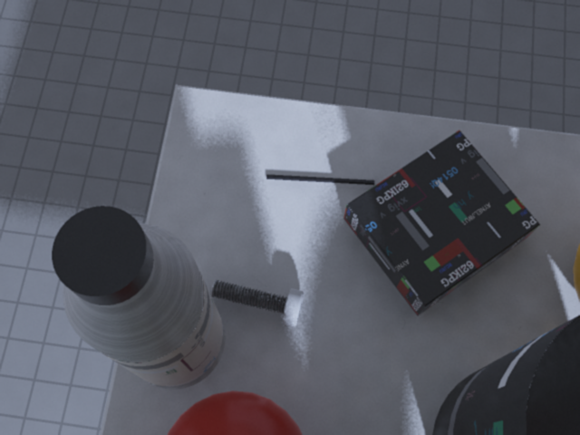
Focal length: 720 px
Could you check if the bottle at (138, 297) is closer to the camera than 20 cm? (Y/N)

N.

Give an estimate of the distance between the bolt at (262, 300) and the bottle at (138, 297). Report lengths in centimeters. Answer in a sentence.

From the bolt at (262, 300) to the bottle at (138, 297) it is 14 cm.

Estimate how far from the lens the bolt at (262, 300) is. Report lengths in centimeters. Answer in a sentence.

From where the picture was taken, the bolt at (262, 300) is about 38 cm away.

